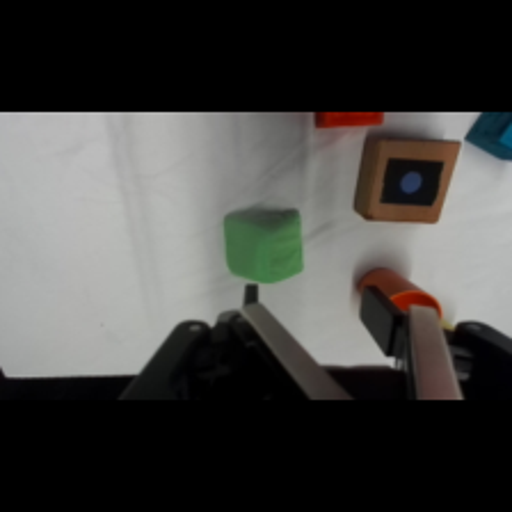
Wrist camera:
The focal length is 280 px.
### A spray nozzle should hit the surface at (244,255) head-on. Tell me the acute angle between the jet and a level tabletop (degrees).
51

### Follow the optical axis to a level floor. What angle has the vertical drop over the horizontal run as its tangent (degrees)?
68

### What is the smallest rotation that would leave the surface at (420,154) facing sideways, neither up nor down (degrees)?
89

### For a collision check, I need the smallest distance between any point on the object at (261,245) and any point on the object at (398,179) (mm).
65

